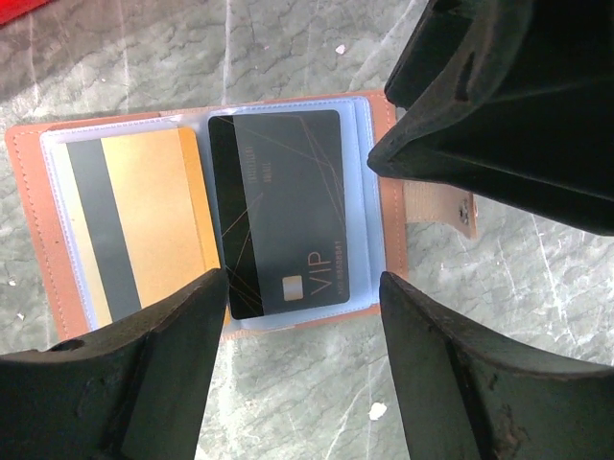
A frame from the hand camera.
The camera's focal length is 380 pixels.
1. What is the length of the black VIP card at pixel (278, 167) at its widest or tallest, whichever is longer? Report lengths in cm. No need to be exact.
8 centimetres
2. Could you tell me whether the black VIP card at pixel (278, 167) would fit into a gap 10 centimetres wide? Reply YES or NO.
YES
